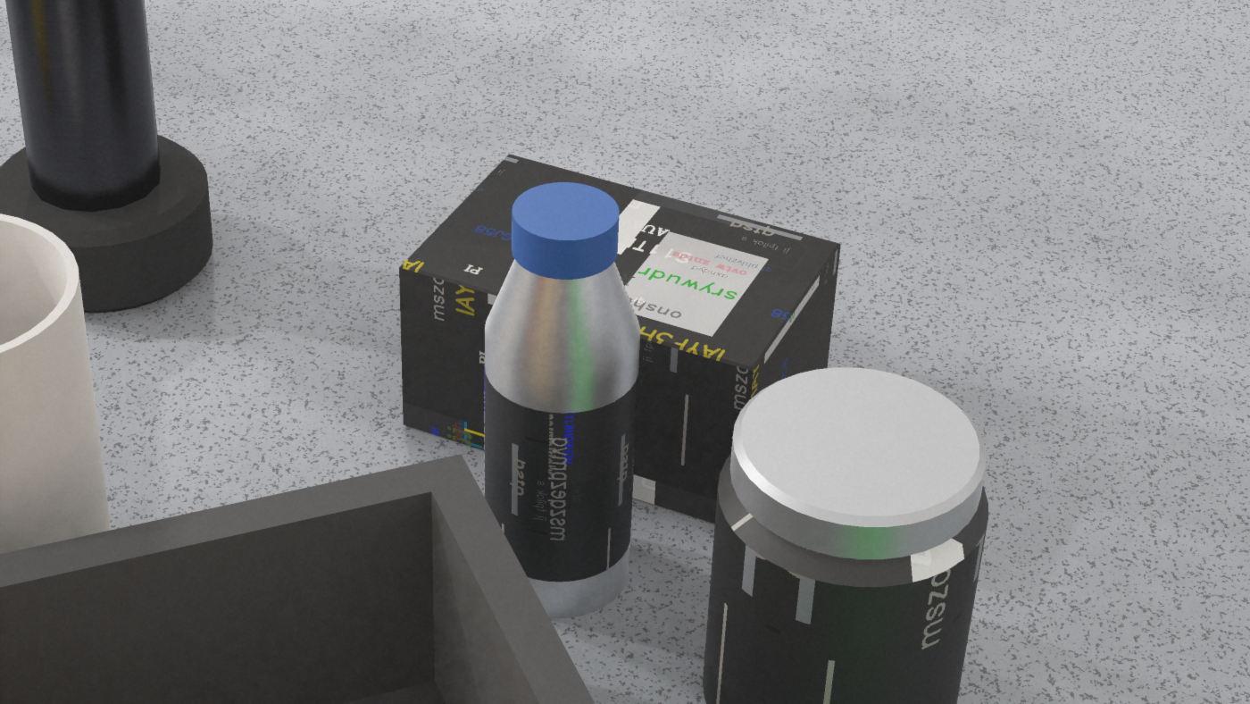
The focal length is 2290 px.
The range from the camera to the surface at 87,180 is 80.1 centimeters.
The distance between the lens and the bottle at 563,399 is 65.0 centimeters.
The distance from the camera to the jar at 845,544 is 59.4 centimeters.
